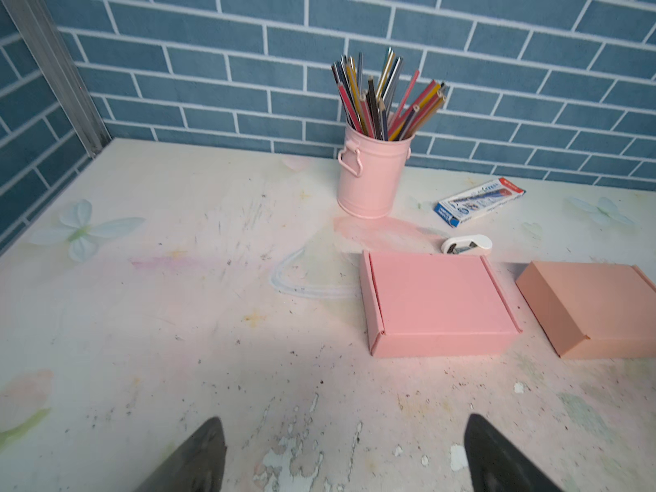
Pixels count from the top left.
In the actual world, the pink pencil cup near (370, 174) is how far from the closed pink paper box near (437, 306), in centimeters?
~19.1 centimeters
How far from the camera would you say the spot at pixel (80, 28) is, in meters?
~0.459 meters
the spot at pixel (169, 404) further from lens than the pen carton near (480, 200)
No
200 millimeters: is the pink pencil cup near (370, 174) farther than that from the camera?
Yes
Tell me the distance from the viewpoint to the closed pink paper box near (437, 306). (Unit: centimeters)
~27.9 centimeters
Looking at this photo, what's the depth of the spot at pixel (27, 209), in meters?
~0.435 meters
